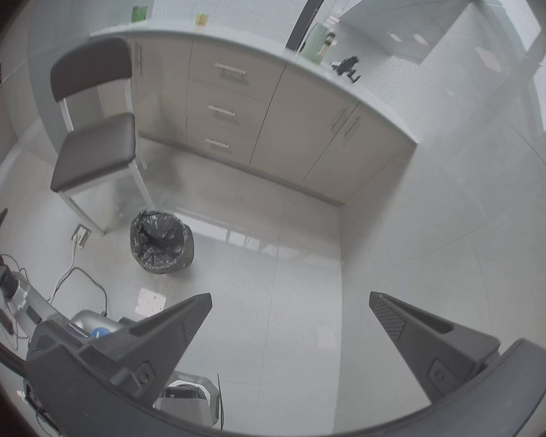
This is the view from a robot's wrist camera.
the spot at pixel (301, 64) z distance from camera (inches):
21
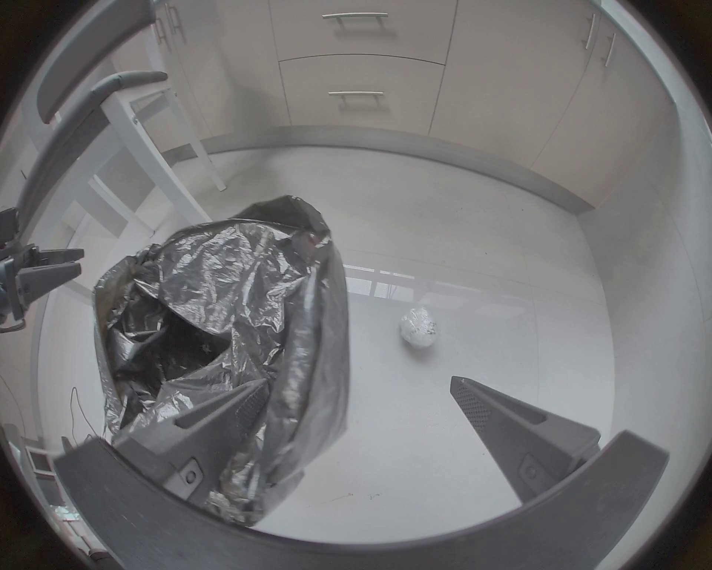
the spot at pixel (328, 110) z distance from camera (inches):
18
